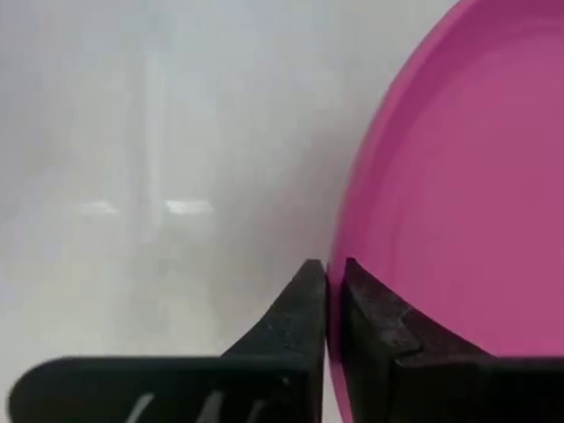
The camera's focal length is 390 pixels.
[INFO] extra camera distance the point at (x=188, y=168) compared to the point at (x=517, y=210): 5.7 cm
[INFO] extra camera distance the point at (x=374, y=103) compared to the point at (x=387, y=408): 14.1 cm
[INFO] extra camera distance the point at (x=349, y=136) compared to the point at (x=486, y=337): 6.4 cm
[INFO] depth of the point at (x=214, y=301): 19.7 cm
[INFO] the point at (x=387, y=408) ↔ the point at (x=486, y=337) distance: 9.6 cm
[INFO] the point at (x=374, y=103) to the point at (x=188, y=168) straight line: 10.0 cm
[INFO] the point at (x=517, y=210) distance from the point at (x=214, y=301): 14.1 cm
